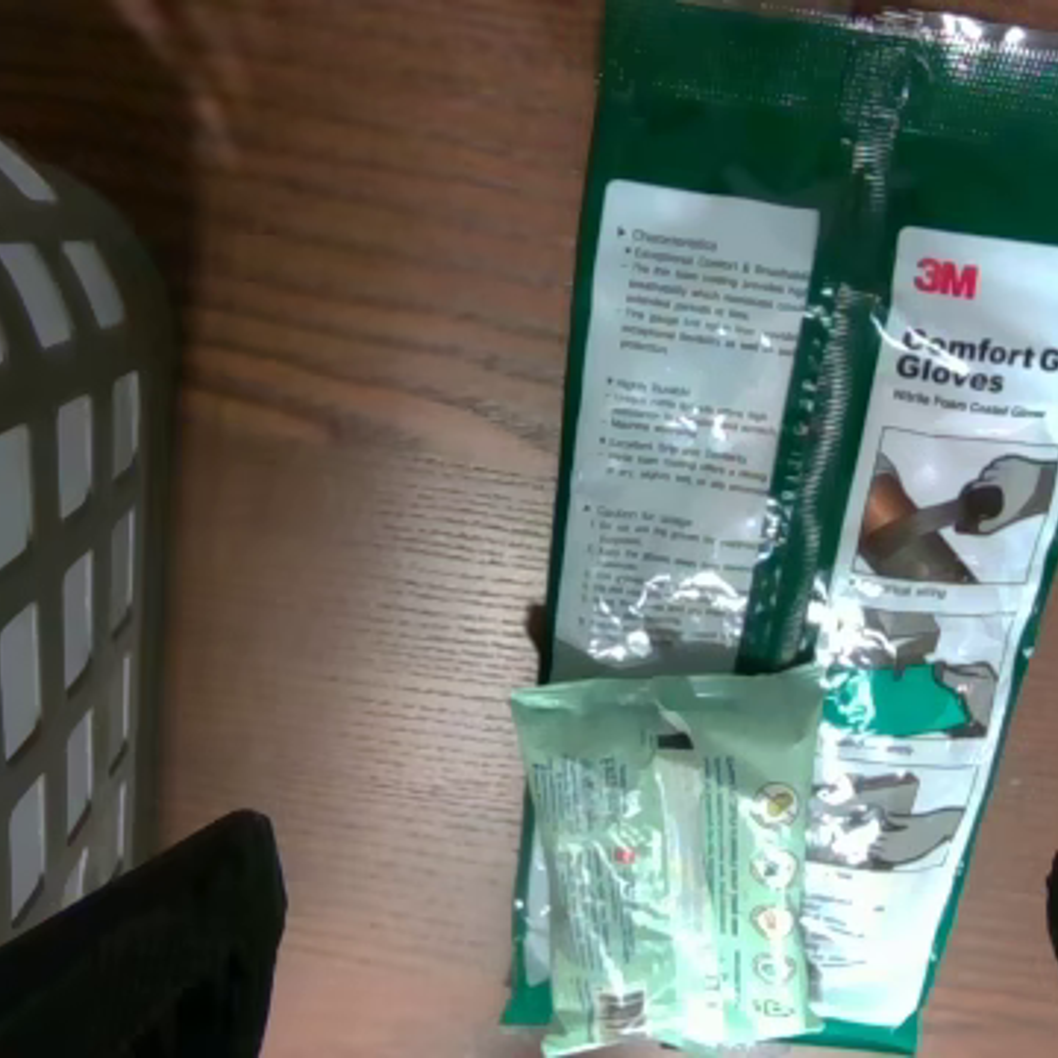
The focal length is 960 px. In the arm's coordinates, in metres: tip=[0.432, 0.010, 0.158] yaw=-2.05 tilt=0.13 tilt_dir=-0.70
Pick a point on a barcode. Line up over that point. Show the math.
Barcode: pixel (615, 1009)
Going straight down, the gripper lands at: (638, 463)
Error right in the image ≈ -0.006 m
Error up in the image ≈ -0.158 m
Image right, in the arm's axes = (cos(yaw), sin(yaw)) = (cos(-2.05), sin(-2.05)) = (-0.461, -0.887)
Image up, in the arm's axes = (-sin(yaw), cos(yaw)) = (0.887, -0.461)
Move = error right * image right + error up * image up = -0.006 * (-0.461, -0.887) + (-0.158) * (0.887, -0.461) = (-0.137, 0.078) m
New position = tip + move = (0.432, 0.010) + (-0.137, 0.078) = (0.295, 0.088) m
Distance to move = sqrt((-0.137)^2 + 0.078^2) = 0.158 m
Lined up already (within 0.02 m)? 0.158 >= 0.02, so no
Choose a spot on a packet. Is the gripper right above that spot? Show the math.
Packet: pixel (668, 759)
Going straight down, the gripper lands at: (638, 463)
Error right in the image ≈ 0.008 m
Error up in the image ≈ -0.075 m
Image right, in the arm's axes = (cos(yaw), sin(yaw)) = (cos(-2.05), sin(-2.05)) = (-0.461, -0.887)
Image up, in the arm's axes = (-sin(yaw), cos(yaw)) = (0.887, -0.461)
Move = error right * image right + error up * image up = 0.008 * (-0.461, -0.887) + (-0.075) * (0.887, -0.461) = (-0.070, 0.027) m
New position = tip + move = (0.432, 0.010) + (-0.070, 0.027) = (0.362, 0.037) m
Distance to move = sqrt((-0.070)^2 + 0.027^2) = 0.075 m
Lined up (within 0.02 m)? 0.075 >= 0.02, so no
